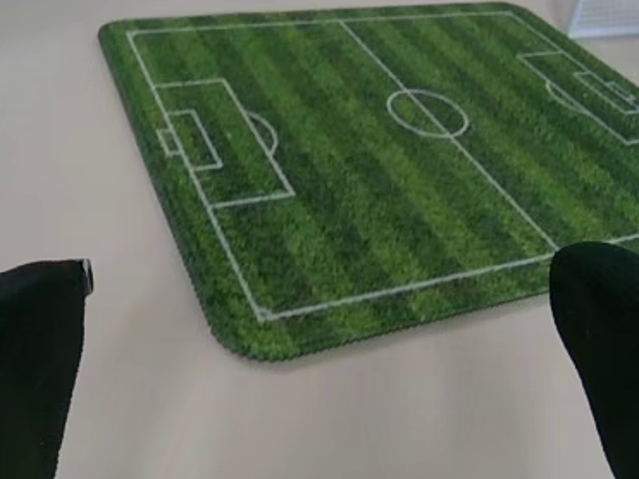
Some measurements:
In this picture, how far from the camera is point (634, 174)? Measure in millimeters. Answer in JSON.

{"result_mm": 260}

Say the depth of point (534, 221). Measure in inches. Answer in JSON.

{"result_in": 9.0}

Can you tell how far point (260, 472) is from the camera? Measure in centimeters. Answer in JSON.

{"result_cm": 14.9}

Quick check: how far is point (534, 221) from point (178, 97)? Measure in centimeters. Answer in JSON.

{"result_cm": 13.9}

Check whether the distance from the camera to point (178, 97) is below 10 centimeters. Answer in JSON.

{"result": false}

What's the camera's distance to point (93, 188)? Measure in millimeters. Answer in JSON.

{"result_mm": 215}

